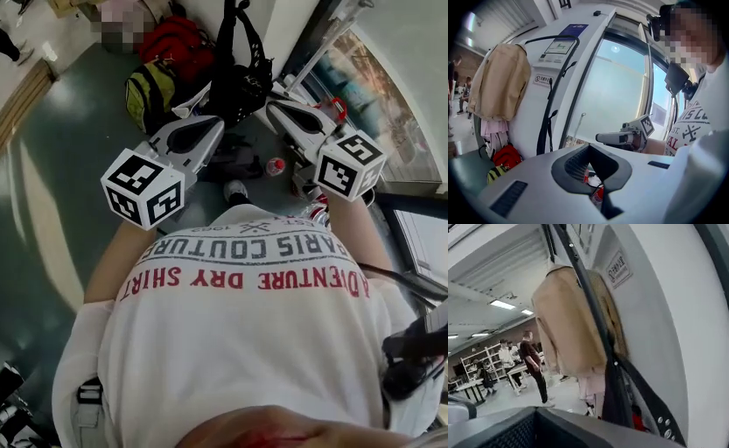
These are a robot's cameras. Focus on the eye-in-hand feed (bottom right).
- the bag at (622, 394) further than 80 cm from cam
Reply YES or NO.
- NO.
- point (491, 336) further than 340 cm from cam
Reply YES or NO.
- YES.
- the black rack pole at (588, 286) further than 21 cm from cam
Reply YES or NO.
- YES.
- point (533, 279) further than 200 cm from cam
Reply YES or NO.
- YES.
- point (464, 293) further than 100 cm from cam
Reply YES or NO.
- YES.
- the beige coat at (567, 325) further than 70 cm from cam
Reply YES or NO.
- YES.
